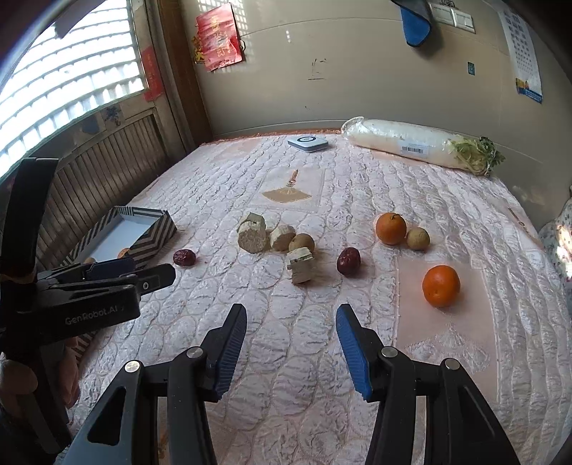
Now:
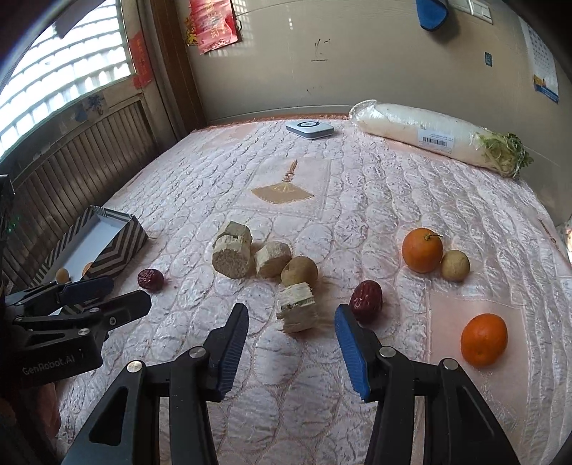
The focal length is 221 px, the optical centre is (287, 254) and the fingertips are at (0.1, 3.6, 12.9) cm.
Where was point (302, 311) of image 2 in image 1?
[305, 264]
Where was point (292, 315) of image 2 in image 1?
[297, 267]
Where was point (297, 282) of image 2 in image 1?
[300, 247]
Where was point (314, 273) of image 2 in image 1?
[312, 245]
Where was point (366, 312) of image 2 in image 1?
[348, 267]
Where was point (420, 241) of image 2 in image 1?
[387, 221]
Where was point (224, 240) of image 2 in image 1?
[247, 224]
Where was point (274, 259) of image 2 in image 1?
[283, 235]
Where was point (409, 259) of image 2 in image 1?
[381, 234]
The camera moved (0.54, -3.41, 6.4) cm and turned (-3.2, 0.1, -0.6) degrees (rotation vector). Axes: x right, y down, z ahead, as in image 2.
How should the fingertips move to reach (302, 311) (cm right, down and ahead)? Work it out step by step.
Same point in image 1: (305, 264)
Lens distortion: small
Corrected for the turn = (305, 264) rotated by (3.2, -0.1, 0.6) degrees = (305, 252)
Parallax in y = 252 - 311 = -59 px
Pixels from centre = 252 - 254 = -2 px
Depth = (focal length × move down - pixels from centre × move ahead) / parallax = (221 × (-3.41) - (-2) × 6.4) / (-59) = (-753.61 - (-12.8)) / (-59) = -740.81 / (-59) = 12.6 cm
Right of the camera ≈ 0.9 cm
Down from the camera ≈ 3.4 cm
From the fingertips = (right, down, depth) - fingertips = (0.9, 3.4, 12.6) - (0.1, 3.6, 12.9) = (0.8, -0.2, -0.3) cm
Between the fingers? yes
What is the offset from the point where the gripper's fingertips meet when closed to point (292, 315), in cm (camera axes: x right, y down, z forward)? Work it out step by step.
Same point in image 1: (297, 267)
Lens distortion: small
Corrected for the turn = (297, 267) rotated by (3.2, -0.1, 0.6) degrees = (297, 255)
Parallax in y = 255 - 315 = -60 px
Pixels from centre = 255 - 254 = 1 px
Depth = (focal length × move down - pixels from centre × move ahead) / parallax = (221 × (-3.41) - 1 × 6.4) / (-60) = (-753.61 - 6.4) / (-60) = -760.01 / (-60) = 12.7 cm
Right of the camera = (x - centre x) × depth / focal length = (292 - 287) × 12.7 / 221 = 0.3 cm
Down from the camera = (y - centre y) × depth / focal length = (315 - 254) × 12.7 / 221 = 3.5 cm
From the fingertips = (right, down, depth) - fingertips = (0.3, 3.5, 12.7) - (0.1, 3.6, 12.9) = (0.2, -0.1, -0.2) cm
Between the fingers? yes
